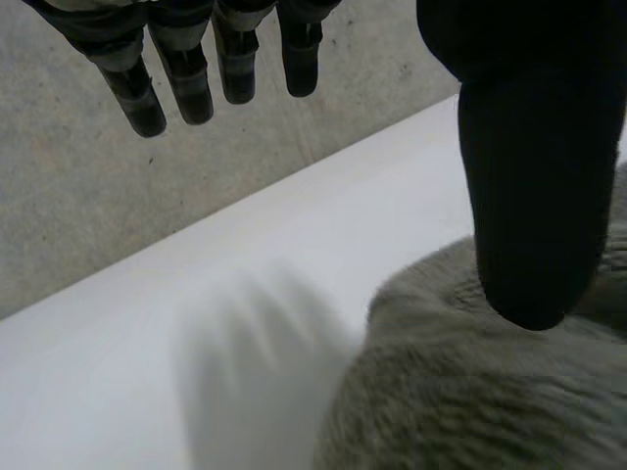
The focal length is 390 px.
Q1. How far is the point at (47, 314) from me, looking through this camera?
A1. 42.5 centimetres.

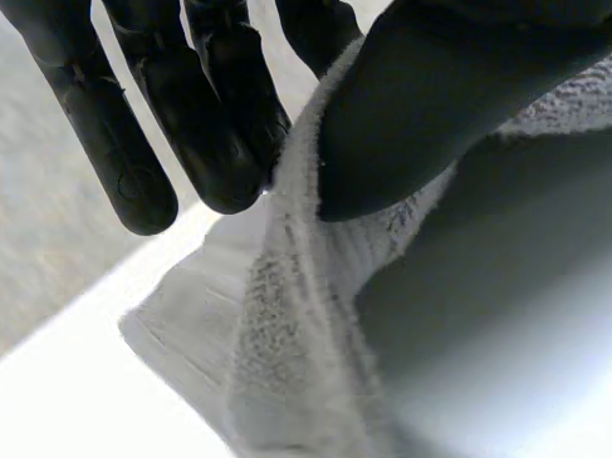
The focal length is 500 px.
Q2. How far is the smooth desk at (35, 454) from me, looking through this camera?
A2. 32.7 centimetres.

